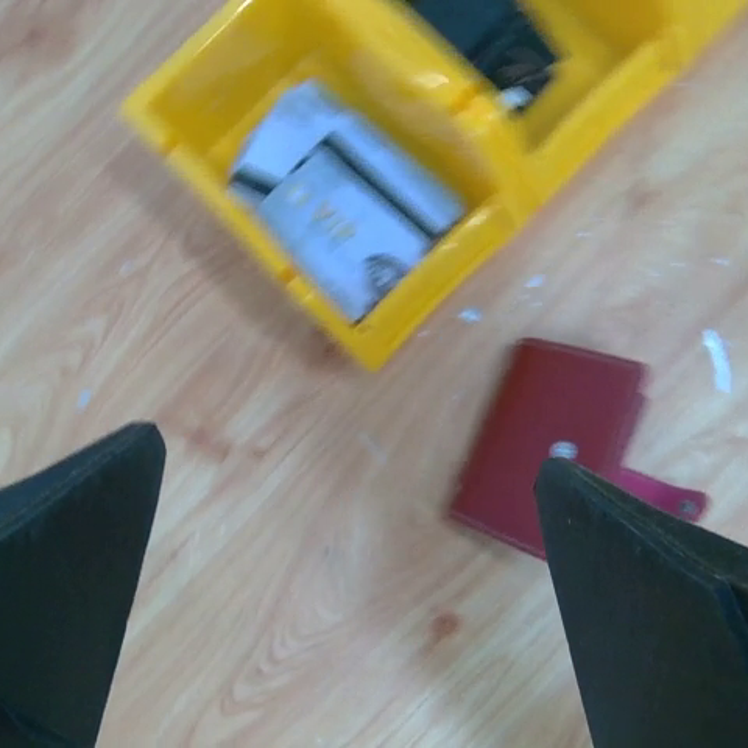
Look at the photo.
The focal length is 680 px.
Q: depth of the red cover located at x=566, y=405
[inches] Return JSON.
A: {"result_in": 13.0}
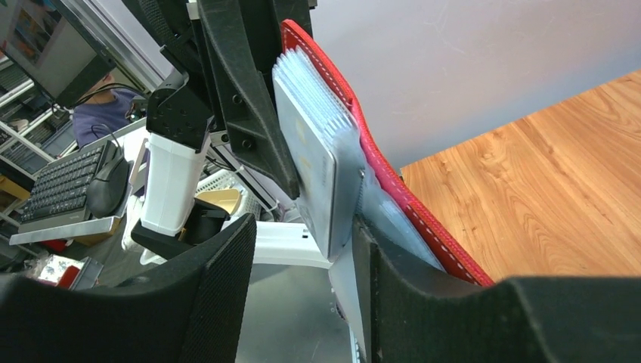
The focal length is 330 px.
Q: depth of the red cover located at x=461, y=268
[inches] Return JSON.
A: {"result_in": 3.8}
